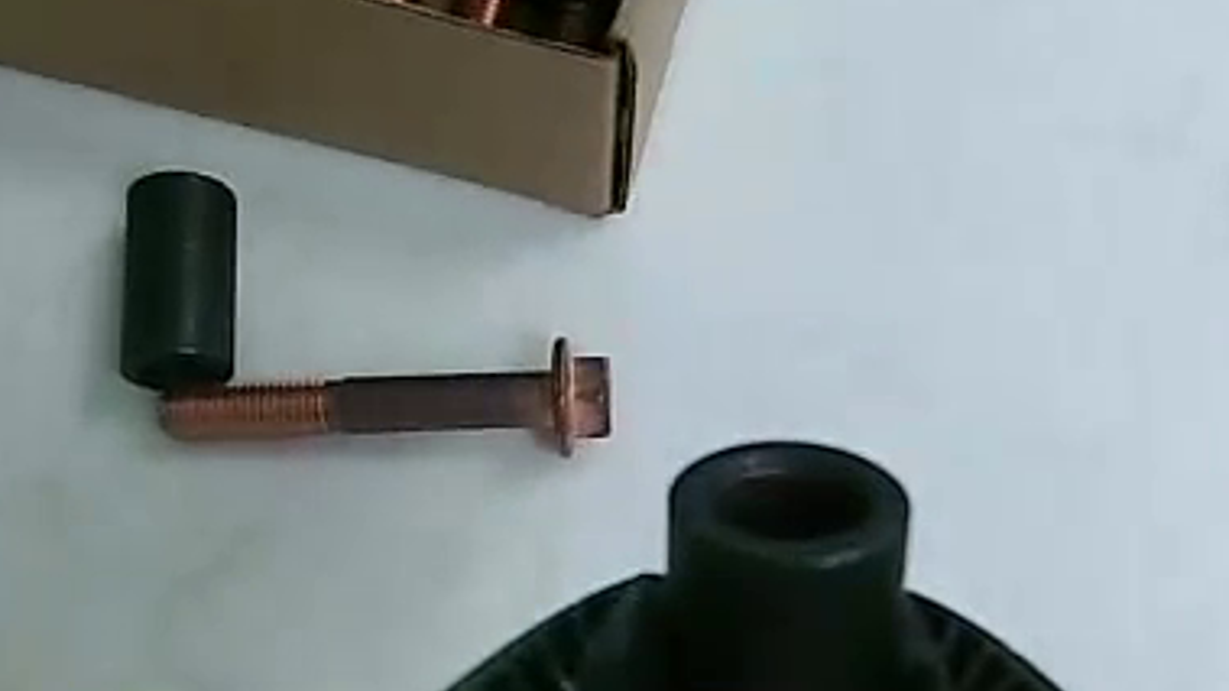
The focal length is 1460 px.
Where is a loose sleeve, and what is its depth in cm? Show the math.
Position in the image: (183, 280)
Opposite edges: (178, 173), (178, 394)
Size in pixels = 394 - 173 = 221 px
Physical size ~ 3.7 cm
Depth = focal length * physical size / size in pixels = 1460 * 3.7 / 221 = 24.4 cm
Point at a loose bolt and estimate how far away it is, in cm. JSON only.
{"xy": [390, 407], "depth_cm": 24.3}
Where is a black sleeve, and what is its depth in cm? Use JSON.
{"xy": [786, 621], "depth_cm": 12.3}
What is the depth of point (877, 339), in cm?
27.1
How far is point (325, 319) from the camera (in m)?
0.257
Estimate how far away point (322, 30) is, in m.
0.235
